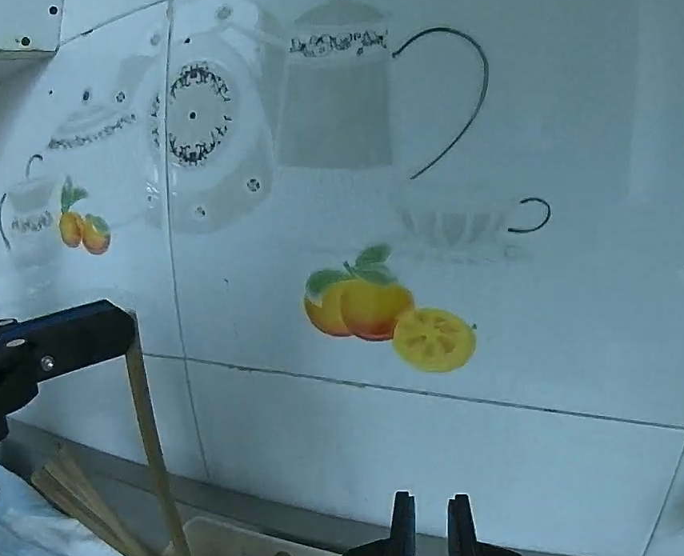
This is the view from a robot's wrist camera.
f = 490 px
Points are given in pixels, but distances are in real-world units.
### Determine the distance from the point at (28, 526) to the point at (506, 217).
0.57 m

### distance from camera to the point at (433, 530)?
0.29 m

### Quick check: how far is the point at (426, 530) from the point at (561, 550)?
0.09 m

